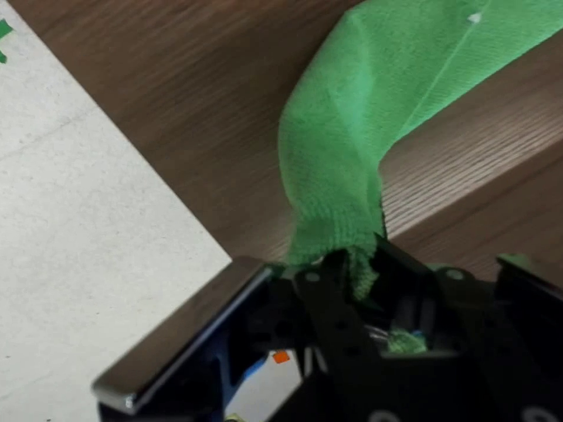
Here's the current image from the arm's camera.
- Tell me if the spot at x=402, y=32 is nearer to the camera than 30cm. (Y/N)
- Y
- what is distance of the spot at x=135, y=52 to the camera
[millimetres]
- Approximately 226mm
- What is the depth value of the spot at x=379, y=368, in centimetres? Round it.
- Approximately 8cm
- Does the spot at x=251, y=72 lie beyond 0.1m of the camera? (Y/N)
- Y
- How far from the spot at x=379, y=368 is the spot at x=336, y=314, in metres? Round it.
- Approximately 0.02m
